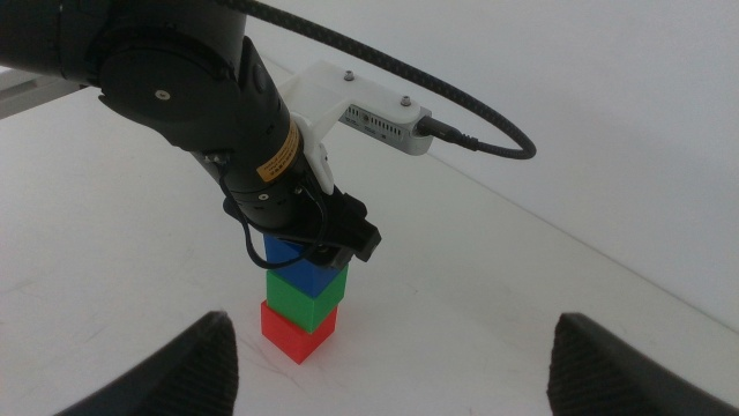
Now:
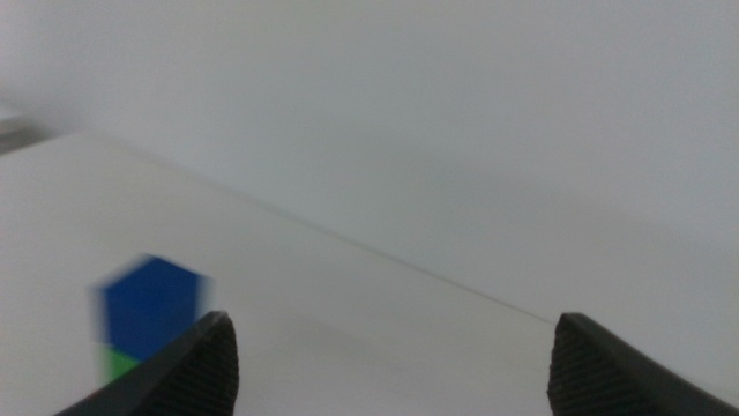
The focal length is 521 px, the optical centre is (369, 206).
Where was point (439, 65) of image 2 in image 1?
[610, 26]
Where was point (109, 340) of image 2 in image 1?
[274, 275]
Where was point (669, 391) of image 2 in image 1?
on the gripper
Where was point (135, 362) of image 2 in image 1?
[294, 296]
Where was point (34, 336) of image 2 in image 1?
[208, 250]
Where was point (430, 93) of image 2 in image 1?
[593, 54]
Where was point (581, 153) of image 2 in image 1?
out of view
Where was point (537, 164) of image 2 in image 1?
[702, 145]
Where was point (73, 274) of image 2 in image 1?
hidden
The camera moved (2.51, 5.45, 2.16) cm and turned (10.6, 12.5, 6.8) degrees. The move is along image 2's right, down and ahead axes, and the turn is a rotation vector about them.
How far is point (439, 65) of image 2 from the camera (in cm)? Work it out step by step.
Match in image 1: (610, 26)
Lens distortion: small
Without the rotation = (610, 26) rotated by (-10.6, -12.5, -6.8) degrees = (461, 119)
Parallax in y = 119 - 65 = 54 px
Pixels from centre = 119 - 206 = -87 px
Depth = (focal length × move down - pixels from centre × move ahead) / parallax = (521 × 5.45 - (-87) × 2.16) / 54 = (2839.45 - (-187.92)) / 54 = 3027.37 / 54 = 56.1 cm
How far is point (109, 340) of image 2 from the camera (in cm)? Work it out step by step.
Match in image 1: (274, 275)
Lens distortion: small
Without the rotation = (274, 275) rotated by (-10.6, -12.5, -6.8) degrees = (158, 405)
Parallax in y = 405 - 340 = 65 px
Pixels from centre = 405 - 206 = 199 px
Depth = (focal length × move down - pixels from centre × move ahead) / parallax = (521 × 5.45 - 199 × 2.16) / 65 = (2839.45 - 429.84) / 65 = 2409.61 / 65 = 37.1 cm
